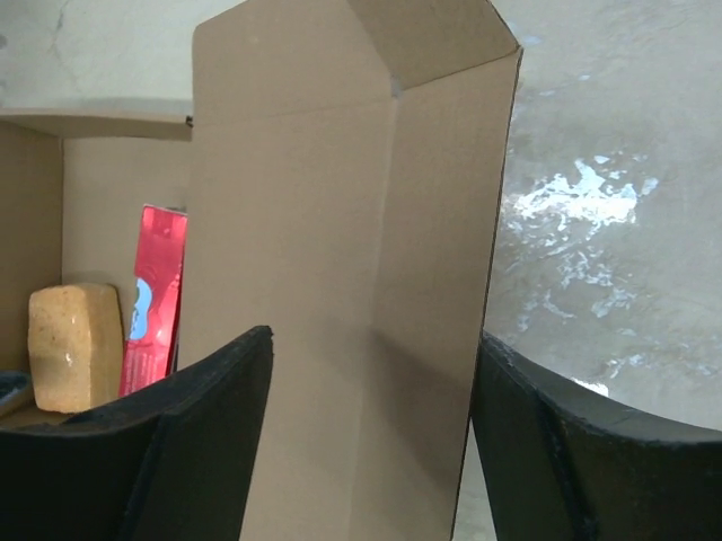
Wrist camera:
how far away is the cardboard near (352, 121) from the camera in this shot
=> 17.3 cm
How far should you strafe to line up with the cardboard near (352, 121)?
=> left 0.6 cm
